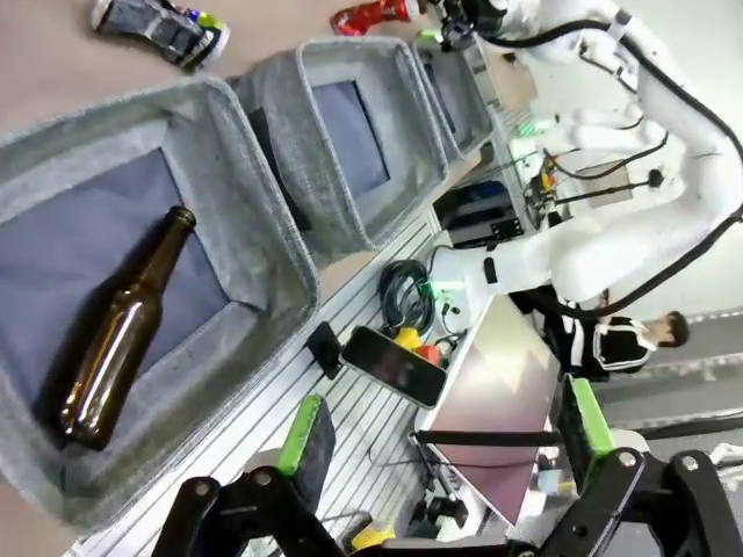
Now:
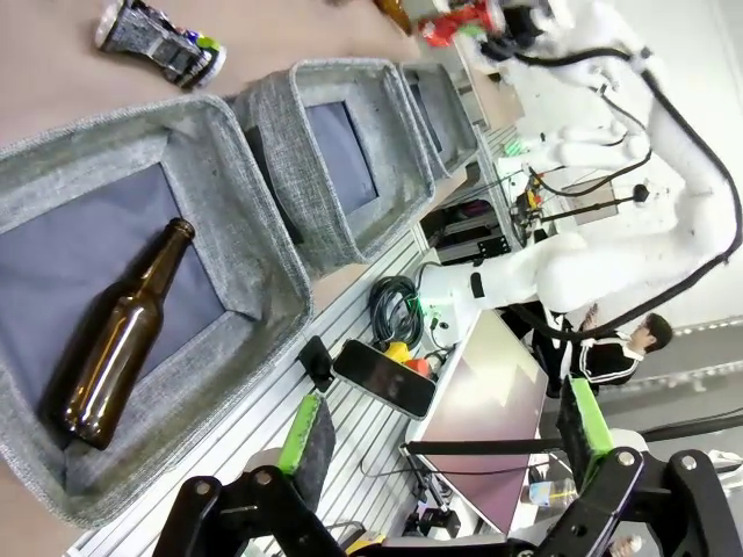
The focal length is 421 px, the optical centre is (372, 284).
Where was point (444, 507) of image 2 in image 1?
[452, 496]
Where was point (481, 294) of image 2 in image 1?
[494, 279]
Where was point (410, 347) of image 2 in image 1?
[420, 333]
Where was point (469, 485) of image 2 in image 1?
[477, 476]
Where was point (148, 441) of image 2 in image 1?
[148, 438]
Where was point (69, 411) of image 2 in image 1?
[65, 412]
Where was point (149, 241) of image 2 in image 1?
[147, 232]
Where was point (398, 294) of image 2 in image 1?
[409, 278]
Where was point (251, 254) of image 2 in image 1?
[255, 242]
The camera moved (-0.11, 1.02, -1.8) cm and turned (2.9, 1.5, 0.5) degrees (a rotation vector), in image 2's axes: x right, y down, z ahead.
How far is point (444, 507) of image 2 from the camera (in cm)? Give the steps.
Match in image 1: (452, 496)
Lens distortion: too large to triangulate
Depth ≈ 75.6 cm
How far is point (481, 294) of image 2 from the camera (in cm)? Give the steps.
Match in image 1: (494, 279)
Lens distortion: small
With the camera's turn undone = (494, 279) rotated by (-2.9, -1.5, -0.5) degrees = (482, 299)
Parallax in y = 299 − 294 = 5 px, too small to triangulate
Depth ≈ 89.9 cm
